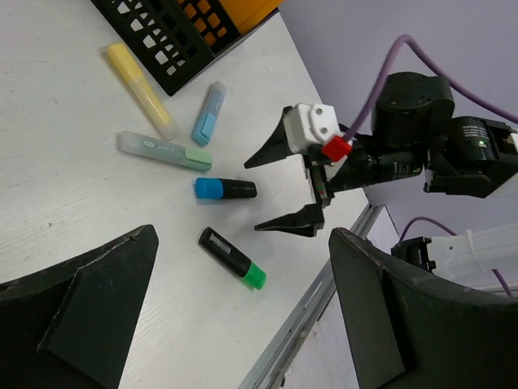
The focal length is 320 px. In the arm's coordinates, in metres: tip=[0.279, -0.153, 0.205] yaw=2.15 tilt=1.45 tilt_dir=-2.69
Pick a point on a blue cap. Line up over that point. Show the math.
Blue cap: pixel (209, 188)
Where the gripper would land: (83, 294)
Error right in the image ≈ 0.106 m
Error up in the image ≈ 0.141 m
Image right, in the arm's axes = (cos(yaw), sin(yaw)) = (cos(2.15), sin(2.15)) = (-0.547, 0.837)
Image up, in the arm's axes = (-sin(yaw), cos(yaw)) = (-0.837, -0.547)
Move = error right × image right + error up × image up = 0.106 × (-0.547, 0.837) + 0.141 × (-0.837, -0.547) = (-0.176, 0.012) m
Goal = tip + move = (0.279, -0.153) + (-0.176, 0.012) = (0.103, -0.141) m
Length of the move = √((-0.176)² + 0.012²) = 0.176 m
Already lined up (within 0.02 m)? 0.176 ≥ 0.02, so no
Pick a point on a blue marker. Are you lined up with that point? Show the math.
Blue marker: pixel (204, 129)
Where the gripper would land: (83, 294)
Error right in the image ≈ 0.087 m
Error up in the image ≈ 0.220 m
Image right, in the arm's axes = (cos(yaw), sin(yaw)) = (cos(2.15), sin(2.15)) = (-0.547, 0.837)
Image up, in the arm's axes = (-sin(yaw), cos(yaw)) = (-0.837, -0.547)
Move = error right × image right + error up × image up = 0.087 × (-0.547, 0.837) + 0.220 × (-0.837, -0.547) = (-0.232, -0.048) m
Goal = tip + move = (0.279, -0.153) + (-0.232, -0.048) = (0.047, -0.201) m
Length of the move = √((-0.232)² + (-0.048)²) = 0.237 m
Lined up (within 0.02 m)? 0.237 ≥ 0.02, so no
